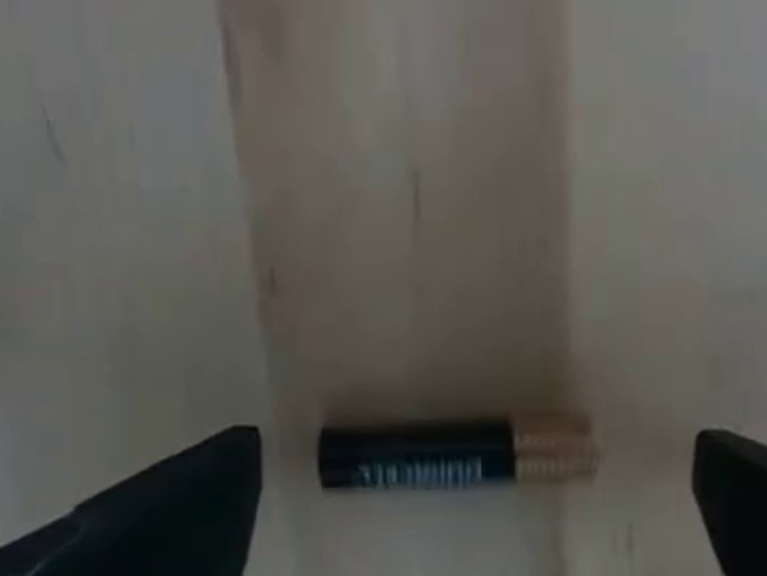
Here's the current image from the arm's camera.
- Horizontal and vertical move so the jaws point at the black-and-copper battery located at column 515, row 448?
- 0.2 in to the right; 0.1 in up
